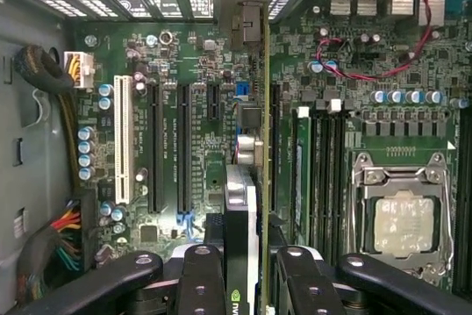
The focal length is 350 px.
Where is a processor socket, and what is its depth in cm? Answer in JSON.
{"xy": [403, 221], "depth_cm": 24.6}
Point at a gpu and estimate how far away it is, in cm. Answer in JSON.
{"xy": [243, 199], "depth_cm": 12.8}
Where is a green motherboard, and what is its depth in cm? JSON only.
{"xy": [166, 59], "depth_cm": 24.1}
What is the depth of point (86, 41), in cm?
23.8
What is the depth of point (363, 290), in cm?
9.4
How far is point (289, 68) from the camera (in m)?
0.244
